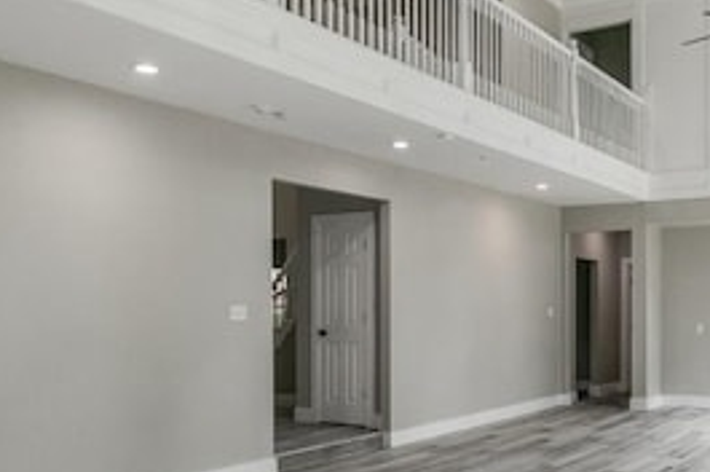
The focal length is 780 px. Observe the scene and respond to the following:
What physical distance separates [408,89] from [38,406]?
3.15 meters

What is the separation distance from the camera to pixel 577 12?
10.7 meters

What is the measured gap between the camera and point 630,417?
29.5 feet

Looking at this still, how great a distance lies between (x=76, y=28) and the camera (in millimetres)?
4358

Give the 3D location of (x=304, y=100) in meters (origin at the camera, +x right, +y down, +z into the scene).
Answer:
(-0.29, -0.88, 5.49)

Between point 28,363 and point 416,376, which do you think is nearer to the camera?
point 28,363

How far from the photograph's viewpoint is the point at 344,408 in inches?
316

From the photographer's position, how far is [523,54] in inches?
310

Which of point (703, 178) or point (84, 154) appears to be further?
point (703, 178)

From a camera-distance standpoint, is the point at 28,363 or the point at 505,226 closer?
the point at 28,363

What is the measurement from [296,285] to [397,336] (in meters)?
1.75

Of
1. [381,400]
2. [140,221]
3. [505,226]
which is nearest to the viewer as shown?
[140,221]

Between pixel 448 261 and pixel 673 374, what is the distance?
13.3 feet

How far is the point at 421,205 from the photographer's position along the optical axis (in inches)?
316

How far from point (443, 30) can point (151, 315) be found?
3.16 meters

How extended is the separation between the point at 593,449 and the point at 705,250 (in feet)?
14.4

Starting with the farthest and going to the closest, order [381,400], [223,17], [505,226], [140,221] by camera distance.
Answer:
1. [505,226]
2. [381,400]
3. [140,221]
4. [223,17]

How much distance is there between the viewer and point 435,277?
8.15 meters

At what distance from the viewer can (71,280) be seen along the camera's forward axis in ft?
16.9

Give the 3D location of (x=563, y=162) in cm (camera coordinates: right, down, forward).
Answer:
(216, -74, 778)

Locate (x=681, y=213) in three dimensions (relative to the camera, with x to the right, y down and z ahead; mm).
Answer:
(4240, -305, 9538)

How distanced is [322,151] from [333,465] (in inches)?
105

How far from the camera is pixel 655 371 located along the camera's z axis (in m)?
9.91
